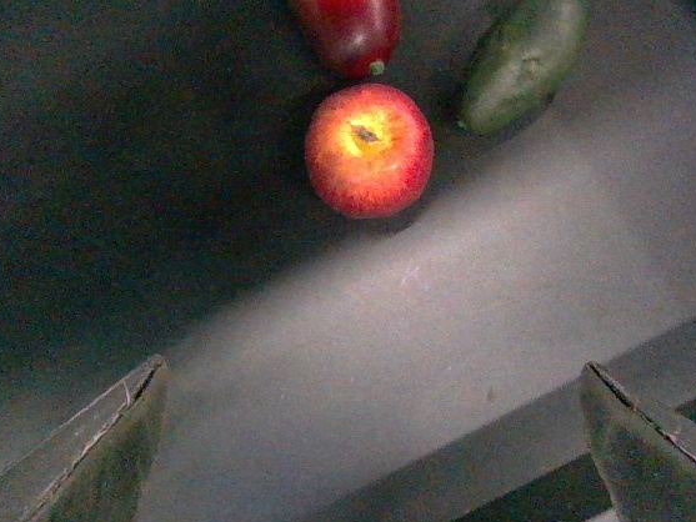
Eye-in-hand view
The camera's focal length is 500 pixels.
The distance from the camera to the spot at column 369, row 43 is 12 in.
Measured from the camera, the spot at column 179, row 285 is 13 in away.
The z-distance from the camera to the spot at column 639, row 210 is 12 in.
The spot at column 95, row 150 has a depth from the camera of 13 in.
The spot at column 349, row 265 has a depth from the camera of 12 in.
Measured point to point, the spot at column 95, row 150 and the spot at column 369, row 43 are 8 in apart.
The spot at column 313, row 292 sits 12 in from the camera.
